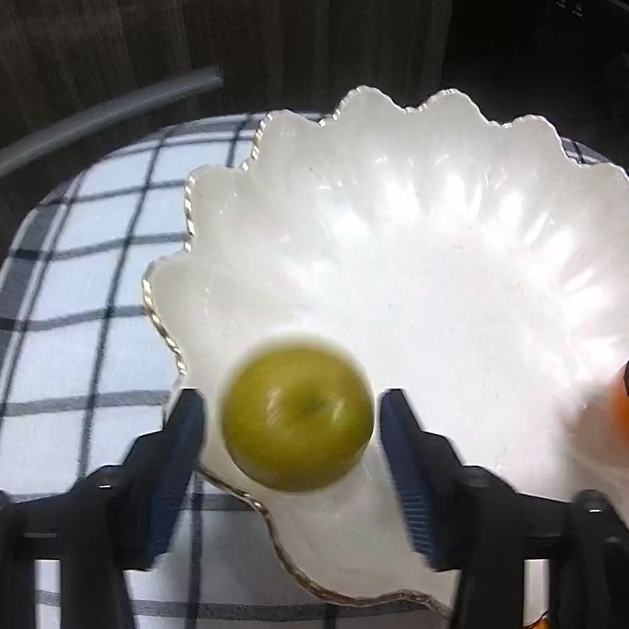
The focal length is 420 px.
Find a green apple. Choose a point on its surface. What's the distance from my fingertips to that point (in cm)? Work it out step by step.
Where the fingertips would meet: at (290, 401), depth ≈ 13.1 cm
Green apple: at (298, 419), depth ≈ 9.6 cm
Ahead = object depth - fingertip depth = 9.6 - 13.1 = -3.5 cm
Right of the fingertips ≈ 0.2 cm
Down from the fingertips ≈ -0.5 cm
Total distance = √(ahead² + right² + down²) = √((-3.5)² + 0.2² + (-0.5)²) = 3.5 cm
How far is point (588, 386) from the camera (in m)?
0.182
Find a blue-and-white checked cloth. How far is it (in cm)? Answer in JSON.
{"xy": [74, 320], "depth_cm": 22.1}
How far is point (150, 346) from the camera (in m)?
0.212
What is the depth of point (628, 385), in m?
0.121
